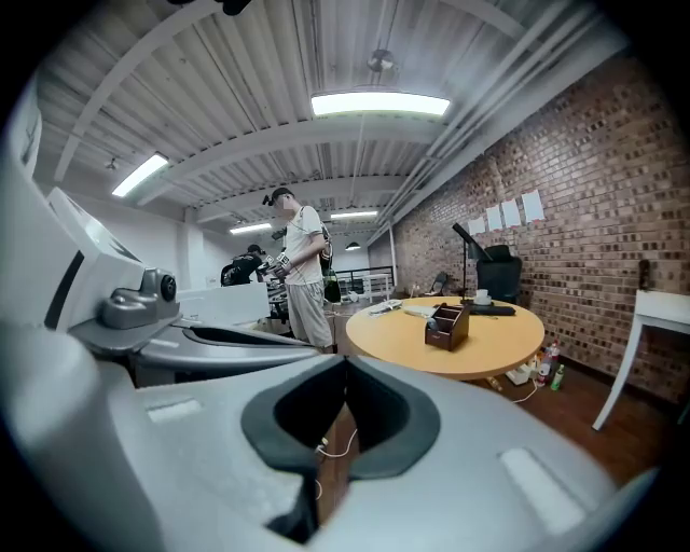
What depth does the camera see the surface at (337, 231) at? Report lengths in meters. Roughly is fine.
5.2
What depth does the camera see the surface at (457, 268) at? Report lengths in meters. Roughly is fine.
2.5
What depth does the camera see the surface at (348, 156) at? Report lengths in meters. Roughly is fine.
2.5
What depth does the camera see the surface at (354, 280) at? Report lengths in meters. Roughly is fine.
5.4
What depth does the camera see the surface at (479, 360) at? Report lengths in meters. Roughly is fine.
0.4
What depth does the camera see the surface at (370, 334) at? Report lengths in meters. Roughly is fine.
0.7
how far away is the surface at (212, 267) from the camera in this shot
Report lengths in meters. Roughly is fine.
3.9
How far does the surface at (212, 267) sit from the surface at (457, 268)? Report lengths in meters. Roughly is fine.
5.9
